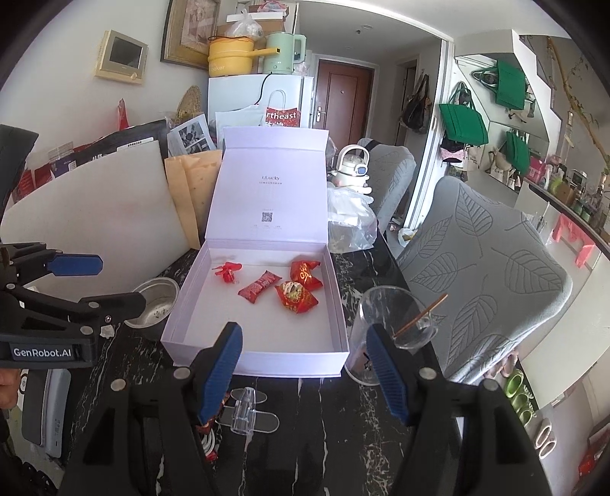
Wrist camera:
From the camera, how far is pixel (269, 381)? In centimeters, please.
26.5 centimeters.
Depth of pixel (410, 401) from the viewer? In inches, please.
2.5 inches.
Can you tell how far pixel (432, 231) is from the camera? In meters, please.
0.533 meters.
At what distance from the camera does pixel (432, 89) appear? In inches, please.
55.0 inches.
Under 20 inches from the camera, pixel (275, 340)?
Yes.
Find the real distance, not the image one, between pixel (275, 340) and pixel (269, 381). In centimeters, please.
6.4 centimeters.
